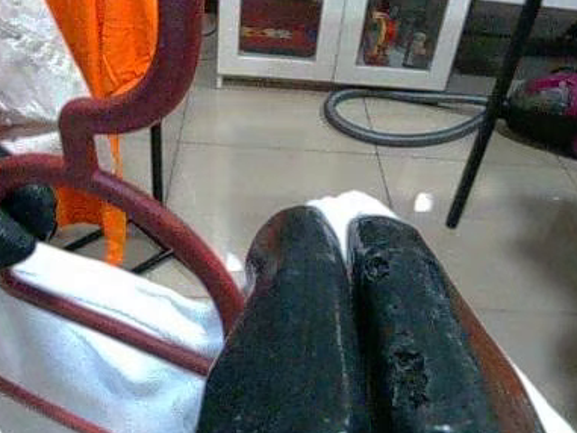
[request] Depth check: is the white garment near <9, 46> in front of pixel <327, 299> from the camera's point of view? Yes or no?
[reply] no
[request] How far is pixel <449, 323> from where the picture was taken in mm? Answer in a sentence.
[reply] Pixel <449, 323> appears at a camera distance of 66 mm.
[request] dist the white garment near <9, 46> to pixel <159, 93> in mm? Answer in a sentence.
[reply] The straight-line distance between the white garment near <9, 46> and pixel <159, 93> is 690 mm.
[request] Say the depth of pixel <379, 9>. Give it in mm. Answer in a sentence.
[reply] In camera coordinates, pixel <379, 9> has a depth of 1649 mm.
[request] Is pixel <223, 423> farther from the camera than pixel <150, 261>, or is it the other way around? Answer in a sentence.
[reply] When pixel <223, 423> and pixel <150, 261> are compared by camera distance, the farther is pixel <150, 261>.
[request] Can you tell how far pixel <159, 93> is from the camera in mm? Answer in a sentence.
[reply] The distance from the camera to pixel <159, 93> comes out to 107 mm.
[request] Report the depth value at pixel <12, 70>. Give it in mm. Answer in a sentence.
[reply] The camera is separated from pixel <12, 70> by 717 mm.
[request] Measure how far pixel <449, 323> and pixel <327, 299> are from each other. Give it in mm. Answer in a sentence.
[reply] As the crow flies, pixel <449, 323> to pixel <327, 299> is 13 mm.
